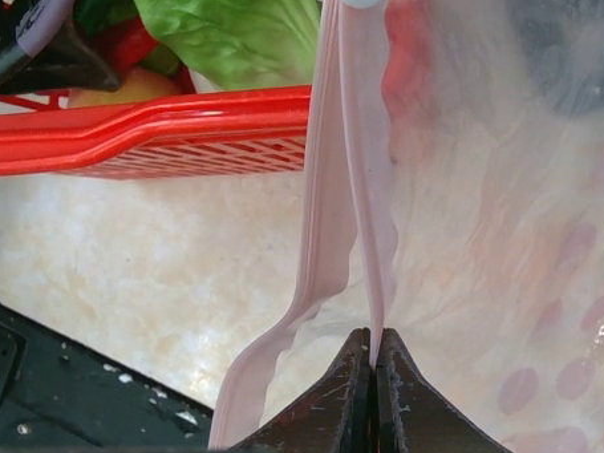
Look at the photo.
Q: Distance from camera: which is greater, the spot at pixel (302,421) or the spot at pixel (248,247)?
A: the spot at pixel (248,247)
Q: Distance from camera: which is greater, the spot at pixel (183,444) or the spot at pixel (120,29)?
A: the spot at pixel (183,444)
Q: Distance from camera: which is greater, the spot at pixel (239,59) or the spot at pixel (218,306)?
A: the spot at pixel (218,306)
